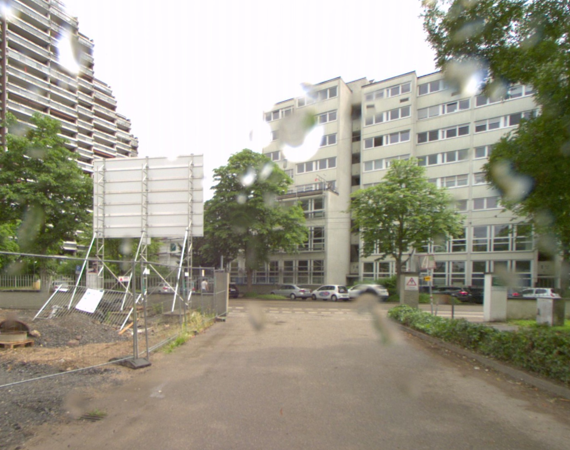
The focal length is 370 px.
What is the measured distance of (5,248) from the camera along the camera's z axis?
3722 cm

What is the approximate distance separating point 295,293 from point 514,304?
816 inches

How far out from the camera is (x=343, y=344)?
9922mm

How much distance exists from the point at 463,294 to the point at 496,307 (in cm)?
1992

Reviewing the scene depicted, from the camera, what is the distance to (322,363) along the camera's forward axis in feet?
25.0

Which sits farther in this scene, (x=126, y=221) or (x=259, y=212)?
(x=259, y=212)

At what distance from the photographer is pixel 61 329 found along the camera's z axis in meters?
8.48

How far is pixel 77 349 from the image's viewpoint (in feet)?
25.4

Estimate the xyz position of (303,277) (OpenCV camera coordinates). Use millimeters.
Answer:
(1855, 6141, 44304)

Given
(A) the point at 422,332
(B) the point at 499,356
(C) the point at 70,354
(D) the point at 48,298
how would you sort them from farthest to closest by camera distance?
(D) the point at 48,298 → (A) the point at 422,332 → (C) the point at 70,354 → (B) the point at 499,356

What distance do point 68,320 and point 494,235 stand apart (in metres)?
44.4

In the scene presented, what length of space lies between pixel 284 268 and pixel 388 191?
15864 millimetres

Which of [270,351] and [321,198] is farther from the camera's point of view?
[321,198]

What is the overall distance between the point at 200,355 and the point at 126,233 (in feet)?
31.2

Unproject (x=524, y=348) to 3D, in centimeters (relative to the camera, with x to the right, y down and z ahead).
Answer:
(360, 194, 635)

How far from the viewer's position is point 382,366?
749 cm

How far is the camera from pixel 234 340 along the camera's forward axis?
10.1 m

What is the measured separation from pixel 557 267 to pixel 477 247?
8.30 meters

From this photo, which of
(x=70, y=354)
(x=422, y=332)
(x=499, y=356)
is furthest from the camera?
(x=422, y=332)

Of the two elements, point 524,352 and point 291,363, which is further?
point 291,363

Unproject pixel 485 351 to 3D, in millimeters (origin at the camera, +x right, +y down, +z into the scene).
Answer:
(3716, 2446, 7703)

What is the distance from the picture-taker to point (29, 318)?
13.5 metres

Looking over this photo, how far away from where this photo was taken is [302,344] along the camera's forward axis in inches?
391
